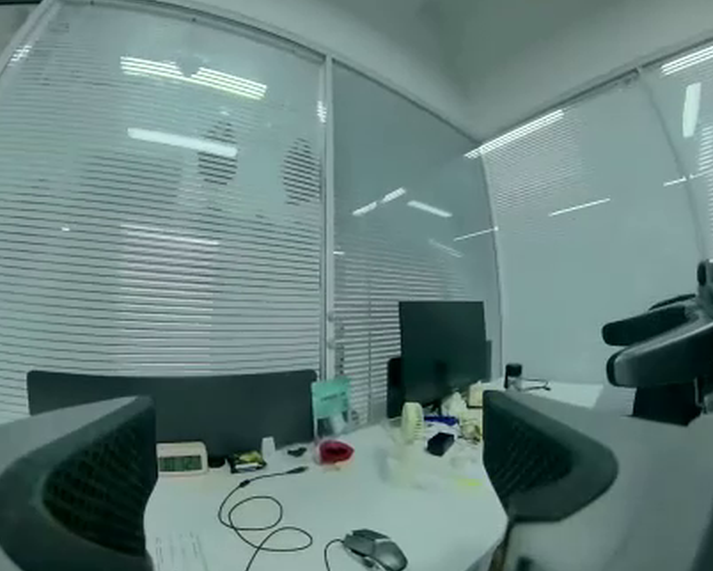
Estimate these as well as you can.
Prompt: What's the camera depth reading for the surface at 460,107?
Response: I'd say 1.84 m.

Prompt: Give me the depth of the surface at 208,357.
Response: Estimated at 0.74 m.

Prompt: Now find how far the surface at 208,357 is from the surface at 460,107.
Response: My estimate is 2.35 m.

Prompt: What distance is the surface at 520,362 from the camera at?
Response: The depth is 1.66 m.

